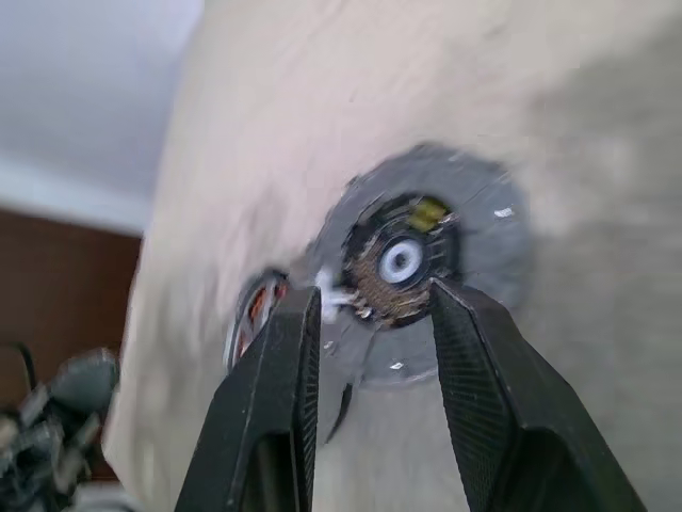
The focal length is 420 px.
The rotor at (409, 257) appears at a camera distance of 14.5 cm.
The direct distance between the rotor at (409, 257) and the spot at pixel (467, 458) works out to 7.8 cm.
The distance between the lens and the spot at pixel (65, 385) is 22.7 cm.
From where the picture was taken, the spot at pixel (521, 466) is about 6.1 cm away.
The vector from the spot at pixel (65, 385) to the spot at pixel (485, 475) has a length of 23.7 cm.
